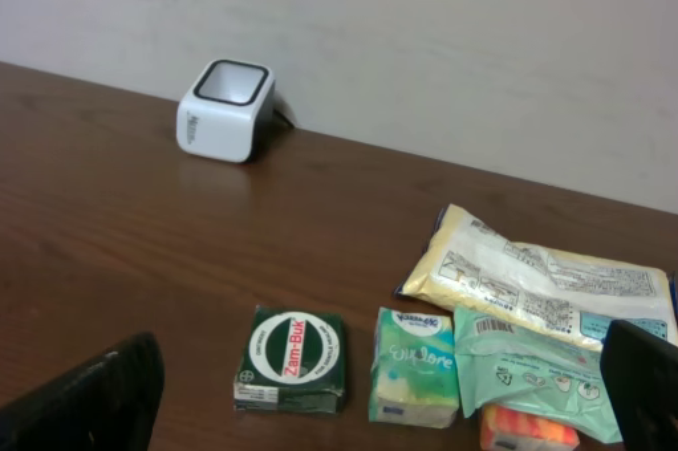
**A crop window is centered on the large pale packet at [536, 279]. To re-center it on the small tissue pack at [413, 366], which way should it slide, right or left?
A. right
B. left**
B

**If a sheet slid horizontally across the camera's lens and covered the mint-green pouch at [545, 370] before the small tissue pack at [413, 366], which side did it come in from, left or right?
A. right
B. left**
A

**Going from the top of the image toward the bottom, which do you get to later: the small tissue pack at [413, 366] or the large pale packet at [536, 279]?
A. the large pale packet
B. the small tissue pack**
B

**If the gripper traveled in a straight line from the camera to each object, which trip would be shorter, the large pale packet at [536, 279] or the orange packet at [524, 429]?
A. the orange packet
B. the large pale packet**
A

